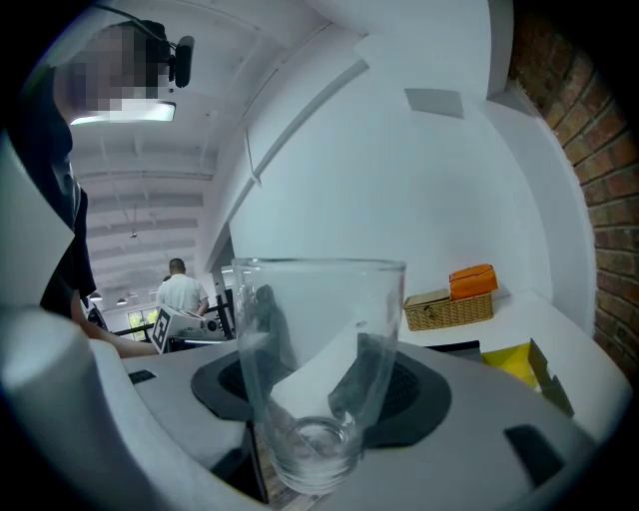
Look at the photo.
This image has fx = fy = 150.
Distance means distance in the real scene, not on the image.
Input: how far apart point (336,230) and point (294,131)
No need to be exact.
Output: 85 centimetres.
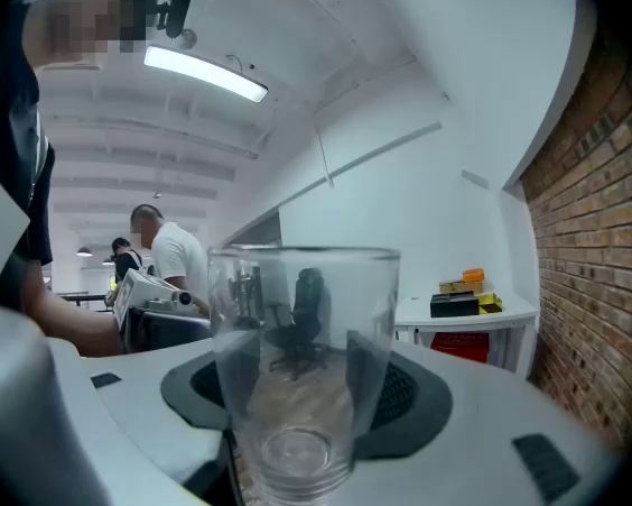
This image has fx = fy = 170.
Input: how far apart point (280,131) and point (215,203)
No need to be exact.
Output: 348 centimetres.
